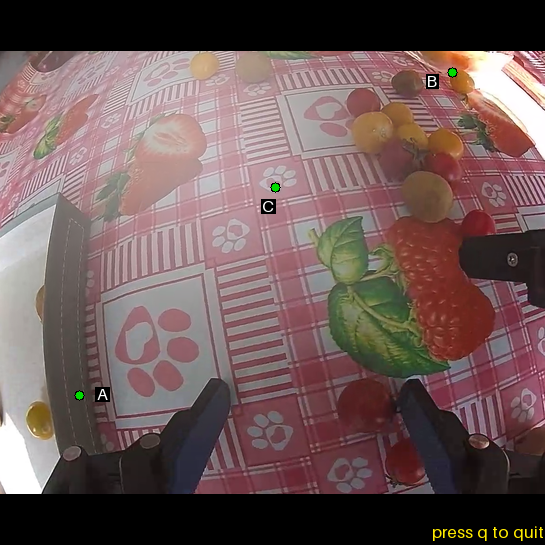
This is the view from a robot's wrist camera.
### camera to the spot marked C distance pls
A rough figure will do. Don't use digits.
Fifteen centimetres.

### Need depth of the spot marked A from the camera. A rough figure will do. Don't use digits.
Eleven centimetres.

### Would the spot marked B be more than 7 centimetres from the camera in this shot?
Yes.

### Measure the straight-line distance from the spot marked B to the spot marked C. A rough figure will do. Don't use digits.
Nineteen centimetres.

